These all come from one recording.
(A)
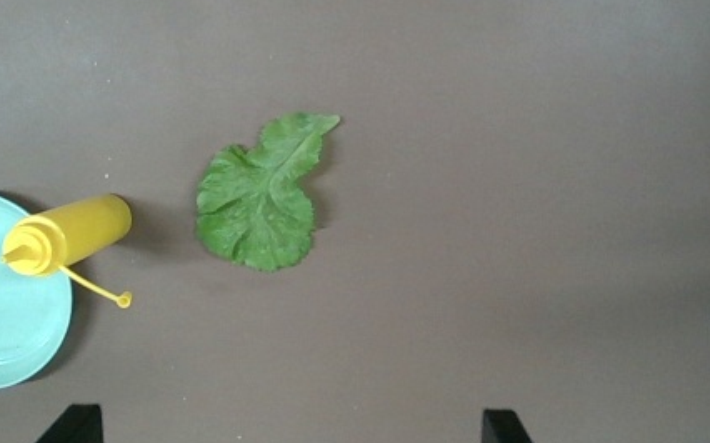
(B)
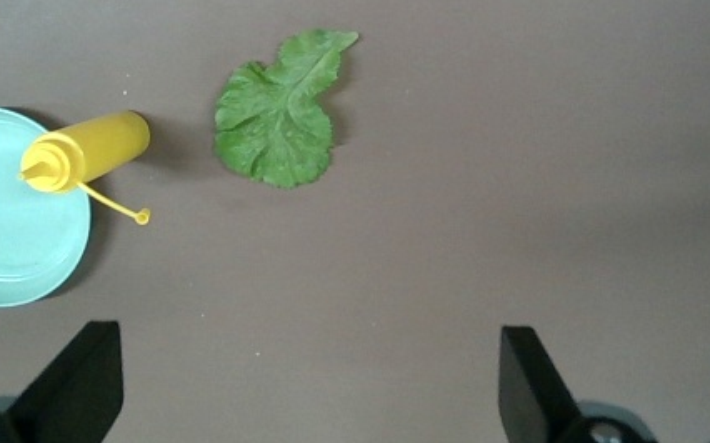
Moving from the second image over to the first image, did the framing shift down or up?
Up
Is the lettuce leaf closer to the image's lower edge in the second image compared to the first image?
No
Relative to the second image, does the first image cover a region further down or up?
Up
